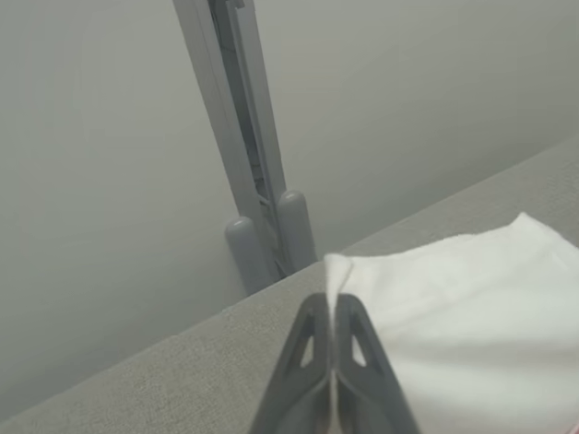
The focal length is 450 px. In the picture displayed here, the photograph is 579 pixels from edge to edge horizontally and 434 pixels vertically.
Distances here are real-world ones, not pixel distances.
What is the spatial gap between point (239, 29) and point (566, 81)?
1.753ft

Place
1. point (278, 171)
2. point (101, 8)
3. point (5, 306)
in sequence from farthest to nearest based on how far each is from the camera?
point (278, 171) → point (5, 306) → point (101, 8)

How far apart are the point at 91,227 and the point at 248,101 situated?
20.6cm

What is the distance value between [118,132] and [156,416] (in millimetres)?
274

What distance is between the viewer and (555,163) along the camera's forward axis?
407 mm

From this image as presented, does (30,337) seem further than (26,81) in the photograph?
Yes

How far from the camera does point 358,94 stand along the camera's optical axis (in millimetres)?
553

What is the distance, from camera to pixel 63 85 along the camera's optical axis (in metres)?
0.400

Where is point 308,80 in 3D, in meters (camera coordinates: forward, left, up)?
(0.517, -0.021, 0.151)

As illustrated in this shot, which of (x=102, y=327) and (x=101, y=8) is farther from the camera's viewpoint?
(x=102, y=327)

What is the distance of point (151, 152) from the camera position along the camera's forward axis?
470mm

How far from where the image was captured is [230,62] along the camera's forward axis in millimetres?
470

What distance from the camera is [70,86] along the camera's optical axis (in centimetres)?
40.4

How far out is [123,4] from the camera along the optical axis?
1.281 ft

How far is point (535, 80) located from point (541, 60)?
0.031m

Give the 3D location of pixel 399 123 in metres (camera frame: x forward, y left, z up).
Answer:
(0.603, -0.146, 0.123)

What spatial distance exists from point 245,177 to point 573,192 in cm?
34.4

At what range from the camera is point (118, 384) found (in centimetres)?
29.3

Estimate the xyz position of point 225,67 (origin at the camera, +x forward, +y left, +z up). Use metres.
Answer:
(0.469, 0.063, 0.147)

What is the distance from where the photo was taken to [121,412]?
0.902ft

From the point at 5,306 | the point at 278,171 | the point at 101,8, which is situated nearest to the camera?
the point at 101,8

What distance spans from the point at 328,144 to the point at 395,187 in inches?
5.92
